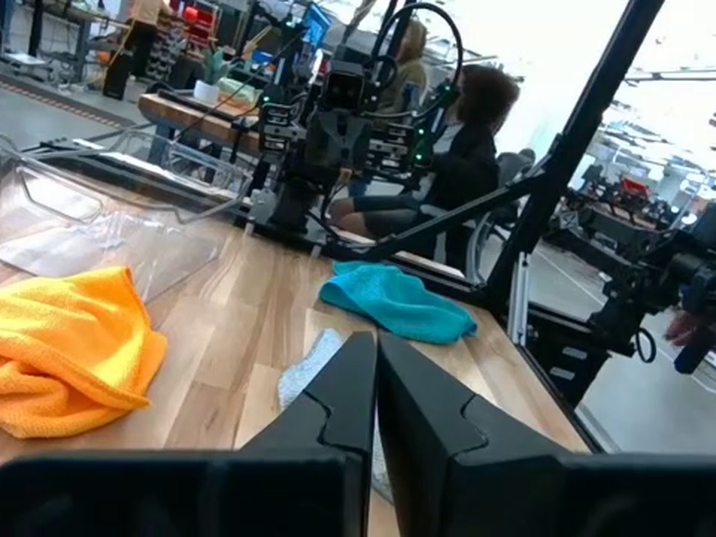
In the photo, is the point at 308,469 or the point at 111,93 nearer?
the point at 308,469

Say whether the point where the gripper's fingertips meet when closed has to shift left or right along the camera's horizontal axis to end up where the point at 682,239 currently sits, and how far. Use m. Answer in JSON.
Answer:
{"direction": "right", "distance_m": 0.492}

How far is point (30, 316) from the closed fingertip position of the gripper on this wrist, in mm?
309

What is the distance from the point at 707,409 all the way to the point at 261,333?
3955mm

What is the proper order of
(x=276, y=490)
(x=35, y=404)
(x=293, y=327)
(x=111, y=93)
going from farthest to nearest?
(x=111, y=93) → (x=293, y=327) → (x=35, y=404) → (x=276, y=490)

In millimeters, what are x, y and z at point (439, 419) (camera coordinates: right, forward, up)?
(11, 67, -21)

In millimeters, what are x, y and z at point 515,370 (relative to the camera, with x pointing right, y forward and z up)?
(202, 630, -132)

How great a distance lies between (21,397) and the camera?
27.0cm

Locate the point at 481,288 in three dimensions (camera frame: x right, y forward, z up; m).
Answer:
(0.204, 0.816, -0.034)

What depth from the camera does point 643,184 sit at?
4.308 m

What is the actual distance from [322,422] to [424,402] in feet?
0.054

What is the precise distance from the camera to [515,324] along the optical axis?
74.9cm

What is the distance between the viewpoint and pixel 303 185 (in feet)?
2.410

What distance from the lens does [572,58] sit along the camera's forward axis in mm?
3858

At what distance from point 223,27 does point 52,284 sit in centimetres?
423.8

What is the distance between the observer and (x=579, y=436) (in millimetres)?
531

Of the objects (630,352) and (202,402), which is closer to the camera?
(202,402)

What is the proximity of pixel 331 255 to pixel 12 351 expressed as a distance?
518 mm

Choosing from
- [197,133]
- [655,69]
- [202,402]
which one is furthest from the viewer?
[655,69]

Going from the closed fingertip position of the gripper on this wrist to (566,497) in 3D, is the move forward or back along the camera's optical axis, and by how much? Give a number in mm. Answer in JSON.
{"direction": "back", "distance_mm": 74}

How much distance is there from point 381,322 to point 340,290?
0.205 ft

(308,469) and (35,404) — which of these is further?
(35,404)

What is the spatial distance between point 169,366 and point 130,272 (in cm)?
8.9

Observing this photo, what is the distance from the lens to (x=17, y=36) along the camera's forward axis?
14.947ft

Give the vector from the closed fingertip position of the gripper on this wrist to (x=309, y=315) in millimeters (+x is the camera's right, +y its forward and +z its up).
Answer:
(-62, 447, -34)

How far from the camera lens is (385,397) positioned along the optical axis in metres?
0.087

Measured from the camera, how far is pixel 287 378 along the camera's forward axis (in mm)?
424
